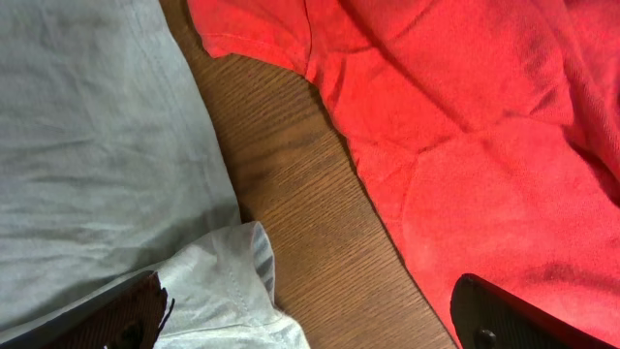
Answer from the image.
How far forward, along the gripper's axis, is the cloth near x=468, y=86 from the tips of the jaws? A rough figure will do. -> Roughly 4 in.
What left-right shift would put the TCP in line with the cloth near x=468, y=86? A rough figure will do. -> I'd say 3 in to the right.
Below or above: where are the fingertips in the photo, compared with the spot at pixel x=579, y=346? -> In the photo, the fingertips are above the spot at pixel x=579, y=346.
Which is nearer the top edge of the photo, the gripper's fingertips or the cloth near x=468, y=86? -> The cloth near x=468, y=86 is nearer the top of the photo than the gripper's fingertips.
